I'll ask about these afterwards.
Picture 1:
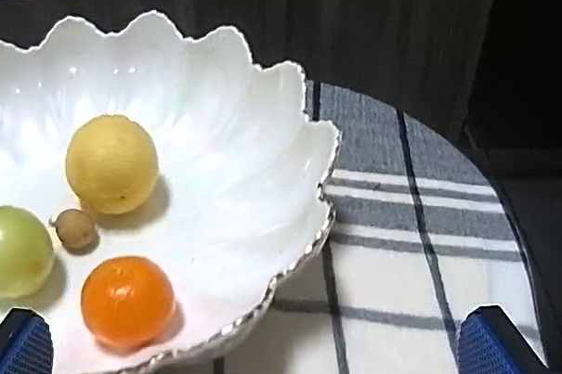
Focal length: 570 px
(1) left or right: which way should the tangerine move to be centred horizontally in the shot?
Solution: Right.
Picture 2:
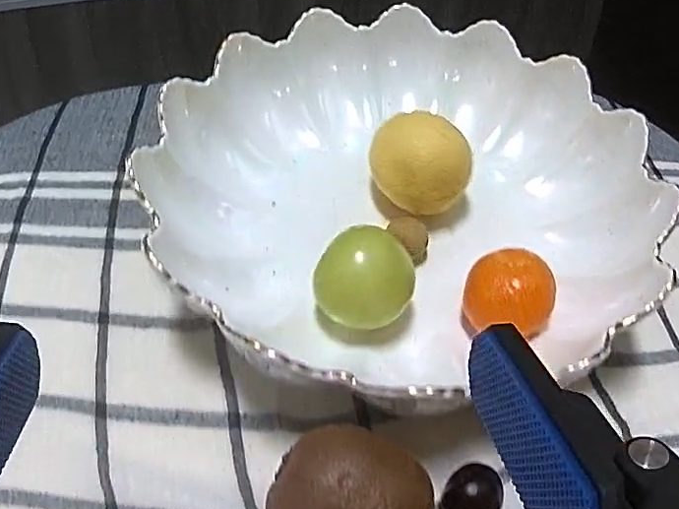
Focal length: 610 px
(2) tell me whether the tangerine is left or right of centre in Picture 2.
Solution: Right.
